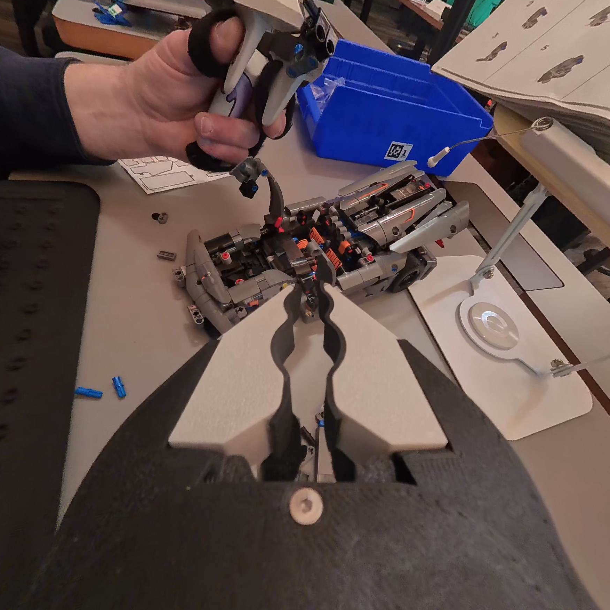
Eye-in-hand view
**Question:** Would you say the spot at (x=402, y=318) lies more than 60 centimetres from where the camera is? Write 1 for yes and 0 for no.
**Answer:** 0

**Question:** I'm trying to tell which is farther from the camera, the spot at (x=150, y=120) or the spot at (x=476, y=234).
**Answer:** the spot at (x=476, y=234)

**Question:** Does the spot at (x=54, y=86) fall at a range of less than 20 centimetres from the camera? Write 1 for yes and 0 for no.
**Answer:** 0

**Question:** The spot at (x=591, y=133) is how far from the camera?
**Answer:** ~19.9 centimetres

